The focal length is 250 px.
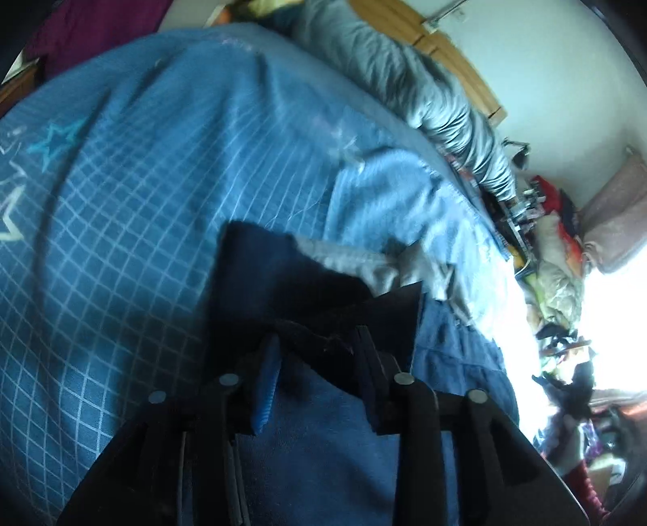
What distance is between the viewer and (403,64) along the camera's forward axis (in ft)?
2.113

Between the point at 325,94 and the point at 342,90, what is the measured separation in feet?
0.536

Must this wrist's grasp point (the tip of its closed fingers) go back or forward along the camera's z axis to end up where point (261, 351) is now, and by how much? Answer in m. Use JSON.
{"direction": "back", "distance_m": 0.036}

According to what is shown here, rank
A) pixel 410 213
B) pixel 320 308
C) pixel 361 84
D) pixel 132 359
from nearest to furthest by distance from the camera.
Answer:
pixel 132 359 → pixel 320 308 → pixel 410 213 → pixel 361 84

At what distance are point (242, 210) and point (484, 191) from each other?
1.372m

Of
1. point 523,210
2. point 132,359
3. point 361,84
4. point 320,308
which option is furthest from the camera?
point 523,210

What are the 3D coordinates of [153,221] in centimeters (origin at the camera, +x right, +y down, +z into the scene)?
(-10.9, -3.1, 13.1)

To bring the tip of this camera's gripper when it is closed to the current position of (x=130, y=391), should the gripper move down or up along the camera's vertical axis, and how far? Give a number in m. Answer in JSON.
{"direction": "down", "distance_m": 0.027}

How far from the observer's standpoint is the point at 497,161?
92.9 cm

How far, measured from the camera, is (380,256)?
0.266 meters

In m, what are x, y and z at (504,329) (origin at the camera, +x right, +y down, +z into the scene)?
(0.422, 0.138, 0.451)

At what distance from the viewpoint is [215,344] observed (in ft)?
0.423

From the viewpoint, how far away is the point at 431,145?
0.903 metres

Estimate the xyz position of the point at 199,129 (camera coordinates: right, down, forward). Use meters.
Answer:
(-0.116, -0.132, 0.186)

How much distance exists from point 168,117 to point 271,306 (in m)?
0.202

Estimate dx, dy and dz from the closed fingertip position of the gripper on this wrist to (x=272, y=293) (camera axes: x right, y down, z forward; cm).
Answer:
(-3.4, -1.8, 3.5)

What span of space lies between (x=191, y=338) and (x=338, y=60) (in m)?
0.954

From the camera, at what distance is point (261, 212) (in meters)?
0.194

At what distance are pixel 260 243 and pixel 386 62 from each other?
90.7 centimetres

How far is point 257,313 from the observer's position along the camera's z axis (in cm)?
15.2

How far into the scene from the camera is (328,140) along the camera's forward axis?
0.331m

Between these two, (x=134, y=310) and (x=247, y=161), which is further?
(x=247, y=161)

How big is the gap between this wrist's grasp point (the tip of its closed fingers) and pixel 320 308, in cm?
5.3

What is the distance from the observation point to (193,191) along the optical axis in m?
0.159

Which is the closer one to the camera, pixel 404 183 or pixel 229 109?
pixel 229 109

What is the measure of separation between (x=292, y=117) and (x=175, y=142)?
195 mm

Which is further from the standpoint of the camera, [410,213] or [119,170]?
[410,213]
